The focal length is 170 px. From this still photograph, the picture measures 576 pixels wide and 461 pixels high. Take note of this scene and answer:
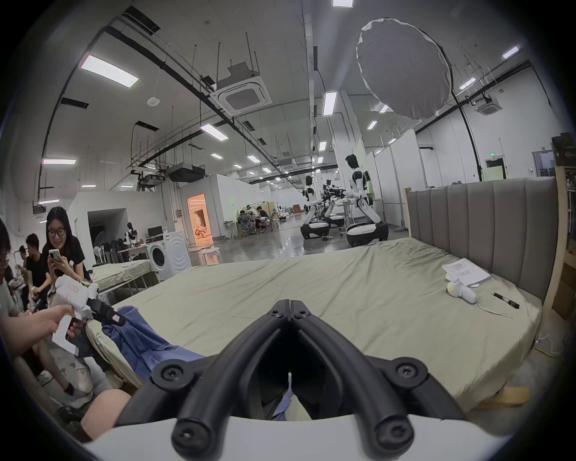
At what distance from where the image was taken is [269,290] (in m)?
0.758

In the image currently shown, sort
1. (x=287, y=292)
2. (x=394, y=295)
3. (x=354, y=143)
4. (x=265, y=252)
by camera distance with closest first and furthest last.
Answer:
1. (x=394, y=295)
2. (x=287, y=292)
3. (x=265, y=252)
4. (x=354, y=143)

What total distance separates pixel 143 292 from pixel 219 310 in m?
0.800

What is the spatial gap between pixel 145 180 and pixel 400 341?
882.8cm

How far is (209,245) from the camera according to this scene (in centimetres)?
644.9

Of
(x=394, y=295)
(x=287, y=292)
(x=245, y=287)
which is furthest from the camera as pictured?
(x=245, y=287)

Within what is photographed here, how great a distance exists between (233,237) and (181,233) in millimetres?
4913

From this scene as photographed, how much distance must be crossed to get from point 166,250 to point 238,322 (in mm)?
2715

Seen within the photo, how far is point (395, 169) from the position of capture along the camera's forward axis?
2.927 meters

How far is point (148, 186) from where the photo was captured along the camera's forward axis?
6180 mm

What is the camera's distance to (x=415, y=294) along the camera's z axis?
45.3 centimetres

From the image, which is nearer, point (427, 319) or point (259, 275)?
point (427, 319)

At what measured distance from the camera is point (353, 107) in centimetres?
613.7

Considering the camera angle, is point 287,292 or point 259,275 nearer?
point 287,292

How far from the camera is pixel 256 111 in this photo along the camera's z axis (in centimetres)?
626.4

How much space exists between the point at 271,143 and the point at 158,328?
32.850 ft

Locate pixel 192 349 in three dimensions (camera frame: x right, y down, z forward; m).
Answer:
(-0.283, 0.356, 0.376)

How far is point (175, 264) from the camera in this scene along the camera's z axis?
8.482 ft

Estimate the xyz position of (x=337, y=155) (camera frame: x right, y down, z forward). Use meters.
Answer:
(1.939, -2.892, 6.011)

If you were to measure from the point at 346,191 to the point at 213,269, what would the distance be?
216.6cm

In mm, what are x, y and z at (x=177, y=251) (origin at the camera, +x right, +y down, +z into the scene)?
(-2021, 377, 2710)

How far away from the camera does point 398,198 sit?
10.311ft

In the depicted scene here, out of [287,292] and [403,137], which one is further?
[403,137]
